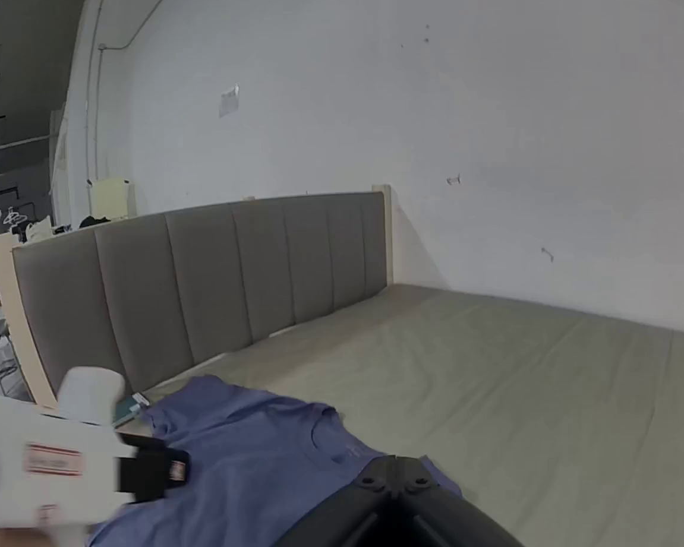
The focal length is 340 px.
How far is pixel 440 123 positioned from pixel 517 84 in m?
0.300

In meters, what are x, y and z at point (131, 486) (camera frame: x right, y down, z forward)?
(-0.157, 0.141, 0.179)

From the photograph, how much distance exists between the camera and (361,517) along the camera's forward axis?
0.067 meters

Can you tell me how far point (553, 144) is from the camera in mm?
841

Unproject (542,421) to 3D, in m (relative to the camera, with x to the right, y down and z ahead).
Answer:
(0.305, 0.222, 0.418)

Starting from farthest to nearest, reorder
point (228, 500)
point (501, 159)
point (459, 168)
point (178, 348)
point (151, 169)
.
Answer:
1. point (151, 169)
2. point (459, 168)
3. point (501, 159)
4. point (178, 348)
5. point (228, 500)

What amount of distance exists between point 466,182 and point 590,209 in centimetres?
41.4

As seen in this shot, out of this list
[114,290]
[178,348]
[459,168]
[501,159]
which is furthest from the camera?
[459,168]

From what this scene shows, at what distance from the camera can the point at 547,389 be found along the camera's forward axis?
0.494 metres

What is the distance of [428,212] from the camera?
1.175 m

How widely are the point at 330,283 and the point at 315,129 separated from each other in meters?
0.794

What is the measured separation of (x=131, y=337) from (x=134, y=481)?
19.56 inches

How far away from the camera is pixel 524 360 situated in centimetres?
60.6

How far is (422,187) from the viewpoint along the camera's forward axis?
1170 mm

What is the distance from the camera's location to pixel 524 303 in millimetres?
965

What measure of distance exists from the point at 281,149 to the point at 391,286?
35.25 inches

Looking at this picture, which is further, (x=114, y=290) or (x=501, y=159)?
(x=501, y=159)

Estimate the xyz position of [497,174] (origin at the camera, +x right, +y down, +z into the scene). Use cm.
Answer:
(48.5, -33.2, 98.2)

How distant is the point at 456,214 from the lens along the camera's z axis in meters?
1.106

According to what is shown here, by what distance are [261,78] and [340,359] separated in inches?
62.59

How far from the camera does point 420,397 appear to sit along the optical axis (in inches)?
20.88

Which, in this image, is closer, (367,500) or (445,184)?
(367,500)

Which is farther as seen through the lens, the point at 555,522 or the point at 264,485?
the point at 264,485
